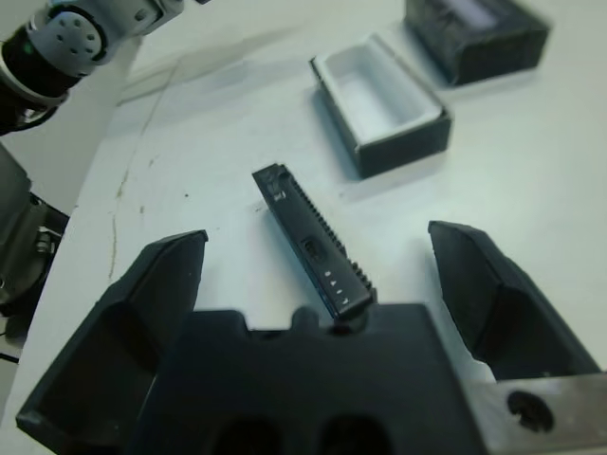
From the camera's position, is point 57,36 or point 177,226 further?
point 57,36

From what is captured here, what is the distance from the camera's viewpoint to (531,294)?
6.7 cm

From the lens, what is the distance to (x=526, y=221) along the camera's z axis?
0.380 ft

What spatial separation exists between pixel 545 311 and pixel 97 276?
0.213 m

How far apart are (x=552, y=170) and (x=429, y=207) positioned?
0.055 meters

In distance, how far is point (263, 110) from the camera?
0.701ft

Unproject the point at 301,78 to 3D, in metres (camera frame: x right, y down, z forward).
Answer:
(-0.010, -0.131, 0.224)

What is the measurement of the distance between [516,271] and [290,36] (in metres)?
0.294

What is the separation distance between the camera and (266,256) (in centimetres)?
14.3

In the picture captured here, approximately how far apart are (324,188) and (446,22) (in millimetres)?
126

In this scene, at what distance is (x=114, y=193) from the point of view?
211mm

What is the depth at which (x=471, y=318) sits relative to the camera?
3.28 inches

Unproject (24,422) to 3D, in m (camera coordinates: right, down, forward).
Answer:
(-0.052, 0.032, 0.048)

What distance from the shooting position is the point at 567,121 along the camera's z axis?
0.135m

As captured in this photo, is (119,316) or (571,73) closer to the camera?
(119,316)

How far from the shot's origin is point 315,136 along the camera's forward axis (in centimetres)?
18.0

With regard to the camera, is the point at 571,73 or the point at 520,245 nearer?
the point at 520,245

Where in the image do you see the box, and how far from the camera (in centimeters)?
(380, 103), 17.3 centimeters
